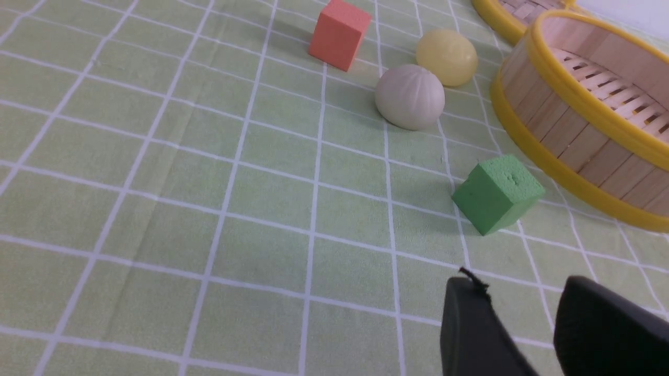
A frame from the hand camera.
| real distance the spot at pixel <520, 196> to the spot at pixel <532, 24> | 0.197 metres |
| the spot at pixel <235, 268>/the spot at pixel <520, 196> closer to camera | the spot at pixel <235, 268> |
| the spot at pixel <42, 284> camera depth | 0.190 metres |
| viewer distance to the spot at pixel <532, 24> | 0.402 metres |
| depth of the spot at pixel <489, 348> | 0.081 metres |
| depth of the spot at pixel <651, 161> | 0.326 metres |
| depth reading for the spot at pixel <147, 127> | 0.266 metres |
